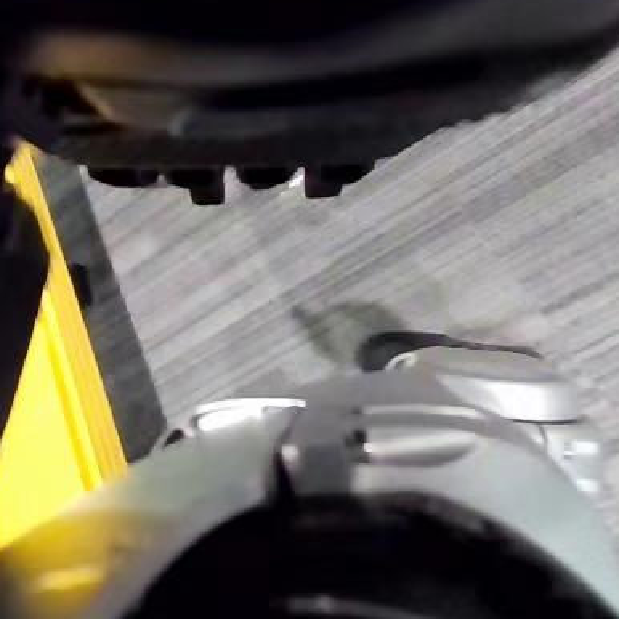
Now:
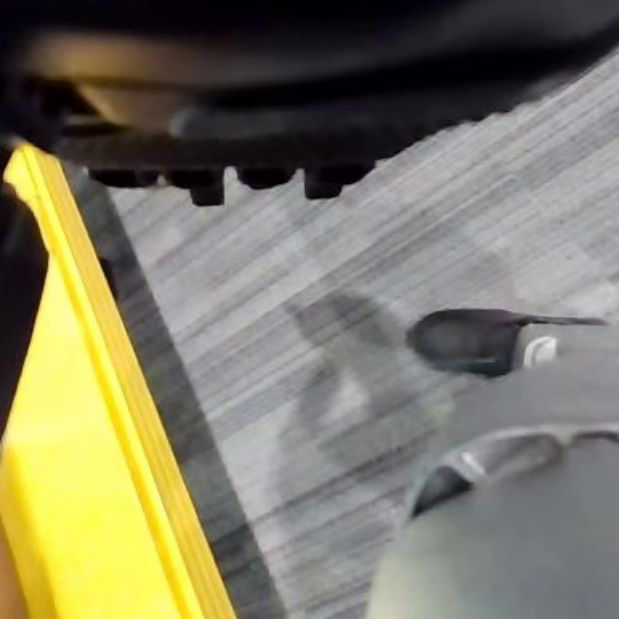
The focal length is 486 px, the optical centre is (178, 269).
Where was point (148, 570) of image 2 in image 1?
hidden
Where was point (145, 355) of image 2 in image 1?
[110, 362]
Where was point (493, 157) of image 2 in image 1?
[442, 191]
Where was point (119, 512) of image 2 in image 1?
[71, 506]
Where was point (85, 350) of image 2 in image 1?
[49, 353]
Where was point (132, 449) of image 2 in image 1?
[86, 448]
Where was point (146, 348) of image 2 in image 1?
[115, 354]
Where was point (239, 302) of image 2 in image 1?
[205, 313]
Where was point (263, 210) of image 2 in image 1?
[233, 226]
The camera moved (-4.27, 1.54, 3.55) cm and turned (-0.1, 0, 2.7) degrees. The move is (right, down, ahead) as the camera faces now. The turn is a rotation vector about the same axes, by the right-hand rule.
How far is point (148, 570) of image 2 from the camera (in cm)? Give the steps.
In image 1: hidden, so can't triangulate
Depth ~ 44.5 cm
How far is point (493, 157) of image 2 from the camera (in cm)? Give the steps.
In image 1: (442, 191)
Lens distortion: small
With the camera's turn undone = (442, 191) rotated by (0.1, 0, -2.7) degrees = (438, 178)
Parallax in x = 438 - 493 = -55 px
Pixels from centre = 438 - 178 = 260 px
Depth = (focal length * move right - pixels from centre * move ahead) / parallax = (486 * (-4.27) - 260 * 3.55) / (-55) = (-2075.22 - 923) / (-55) = -2998.22 / (-55) = 54.5 cm
